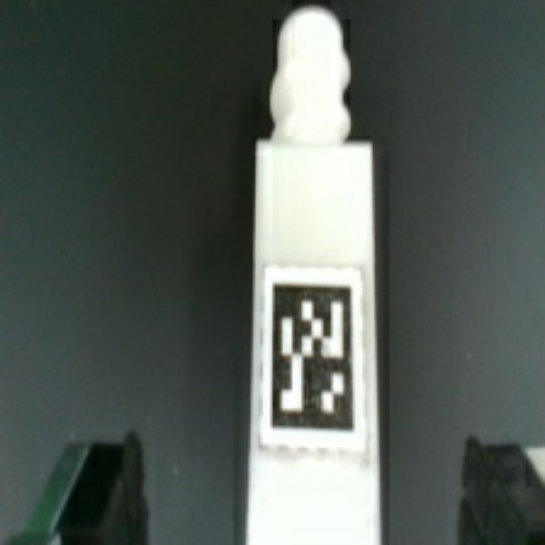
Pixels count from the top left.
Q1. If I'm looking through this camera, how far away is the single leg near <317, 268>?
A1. 97mm.

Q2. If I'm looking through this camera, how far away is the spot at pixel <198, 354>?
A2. 125mm.

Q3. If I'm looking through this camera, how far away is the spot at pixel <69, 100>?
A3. 140mm.

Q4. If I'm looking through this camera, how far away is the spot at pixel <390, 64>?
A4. 139mm.

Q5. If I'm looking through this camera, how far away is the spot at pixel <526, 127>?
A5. 135mm.

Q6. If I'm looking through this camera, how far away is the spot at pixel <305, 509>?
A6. 88mm.

